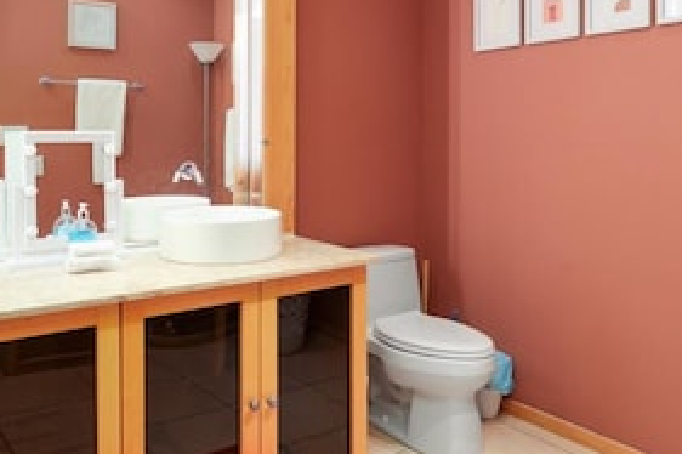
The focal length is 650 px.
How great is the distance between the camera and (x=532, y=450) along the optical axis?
2.58 metres

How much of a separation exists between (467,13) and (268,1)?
932mm

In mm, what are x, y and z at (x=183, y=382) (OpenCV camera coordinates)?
(-447, 426, 1864)

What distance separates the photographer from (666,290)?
2.31 m

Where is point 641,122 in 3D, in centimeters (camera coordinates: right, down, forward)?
(105, -38, 230)

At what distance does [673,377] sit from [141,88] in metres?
2.09

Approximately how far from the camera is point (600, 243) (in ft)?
8.11

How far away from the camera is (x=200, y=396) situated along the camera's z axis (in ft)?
6.26

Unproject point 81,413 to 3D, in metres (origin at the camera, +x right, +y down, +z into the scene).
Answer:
(-0.66, 0.47, 1.68)

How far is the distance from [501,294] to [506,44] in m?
1.05

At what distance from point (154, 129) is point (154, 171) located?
0.15m

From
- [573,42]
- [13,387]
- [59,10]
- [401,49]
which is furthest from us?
[401,49]

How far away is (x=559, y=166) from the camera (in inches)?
101

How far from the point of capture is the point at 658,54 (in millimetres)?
2233

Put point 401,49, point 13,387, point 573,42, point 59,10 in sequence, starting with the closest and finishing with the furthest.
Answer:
1. point 13,387
2. point 59,10
3. point 573,42
4. point 401,49

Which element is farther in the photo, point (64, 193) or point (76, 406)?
point (64, 193)

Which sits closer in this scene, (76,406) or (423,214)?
(76,406)

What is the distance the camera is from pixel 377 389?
2.74m

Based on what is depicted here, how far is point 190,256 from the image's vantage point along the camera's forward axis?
6.63 ft

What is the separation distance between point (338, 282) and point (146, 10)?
3.88 ft

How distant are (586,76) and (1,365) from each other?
7.02ft

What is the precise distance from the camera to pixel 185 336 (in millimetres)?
1856
